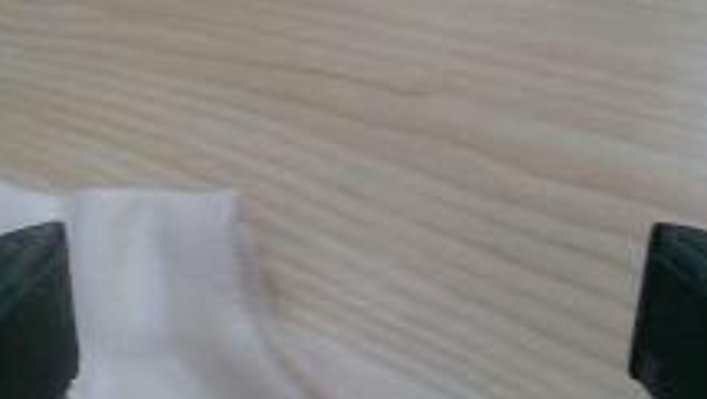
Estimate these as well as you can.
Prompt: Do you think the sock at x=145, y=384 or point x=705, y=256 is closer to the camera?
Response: point x=705, y=256

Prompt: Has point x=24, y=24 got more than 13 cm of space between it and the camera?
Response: yes

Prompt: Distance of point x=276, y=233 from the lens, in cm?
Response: 18.6 cm

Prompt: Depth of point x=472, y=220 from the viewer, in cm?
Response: 18.0 cm

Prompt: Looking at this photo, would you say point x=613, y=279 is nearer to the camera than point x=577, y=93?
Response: yes

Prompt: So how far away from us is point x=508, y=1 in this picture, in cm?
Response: 23.8 cm

